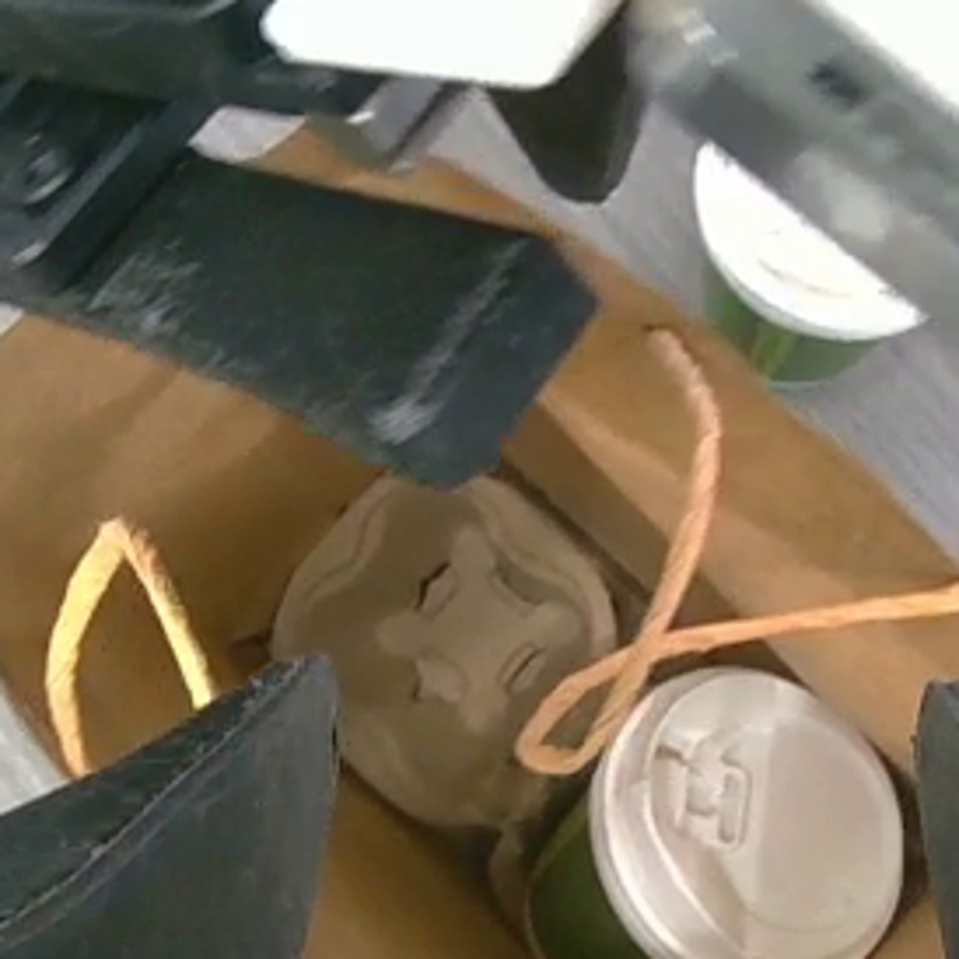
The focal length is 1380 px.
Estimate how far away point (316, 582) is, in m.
0.451
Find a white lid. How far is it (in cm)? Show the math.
Position in the image: (785, 267)
Opposite edges: (694, 194), (874, 339)
Apparent span = √((874 − 694)² + (339 − 194)²) = 231 px
Actual span ≈ 6.9 cm
Depth = focal length × actual span / apparent span = 1380 × 6.9 / 231 = 41.2 cm
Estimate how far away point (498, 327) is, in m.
0.113
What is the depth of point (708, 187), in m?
0.412
